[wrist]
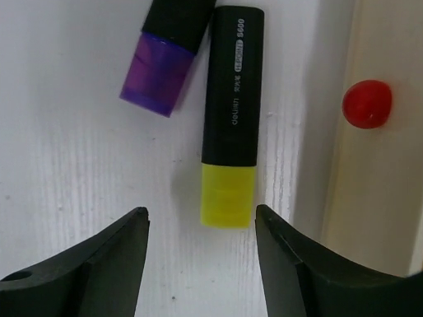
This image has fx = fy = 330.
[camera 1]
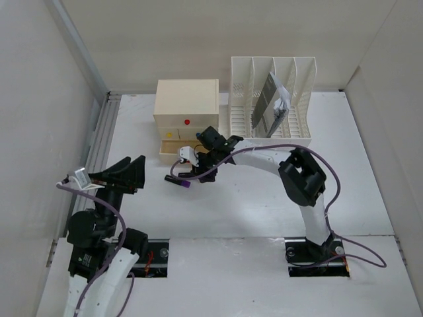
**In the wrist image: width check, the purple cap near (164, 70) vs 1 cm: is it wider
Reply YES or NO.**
YES.

